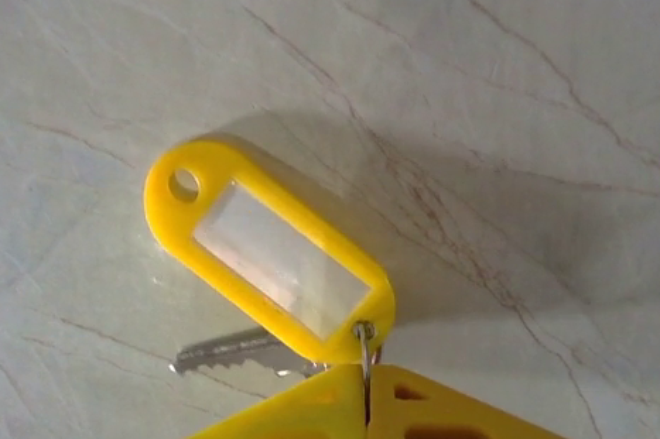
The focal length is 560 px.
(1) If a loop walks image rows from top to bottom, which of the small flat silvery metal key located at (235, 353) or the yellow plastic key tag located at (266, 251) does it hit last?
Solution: the small flat silvery metal key
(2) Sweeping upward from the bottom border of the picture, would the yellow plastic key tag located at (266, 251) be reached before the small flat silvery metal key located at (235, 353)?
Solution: no
